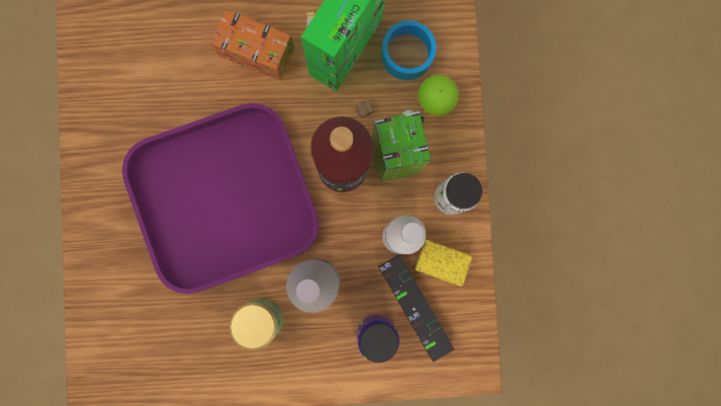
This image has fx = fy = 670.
Q1. What's the z-distance of the can at (256, 323) from the camera?
(1) 104.7cm
(2) 175.1cm
(3) 293.0cm
A1. 1

Q2. Which one is closer to the lens, the jar at (458, 193) or the spot at (509, 234), in this image?
(1) the spot at (509, 234)
(2) the jar at (458, 193)
A2. 2

Q3. How far away does the box at (399, 146) sit from the point where this was shot?
(1) 99.3cm
(2) 24.3cm
(3) 49.2cm
(4) 200.8cm
A3. 1

Q4. Which of the two, the spot at (654, 186) or the spot at (382, 341), is further from the camera?
(1) the spot at (654, 186)
(2) the spot at (382, 341)
A4. 1

Q5. For this image, determine the depth of the spot at (451, 159).
(1) 118.2cm
(2) 56.4cm
A5. 1

Q6. Check: the spot at (300, 32) nearer than 80cm to camera?
(1) No
(2) Yes
A6. 1

Q7. how far away is the spot at (406, 283) from the camera in this shot
(1) 246.7cm
(2) 112.4cm
A7. 2

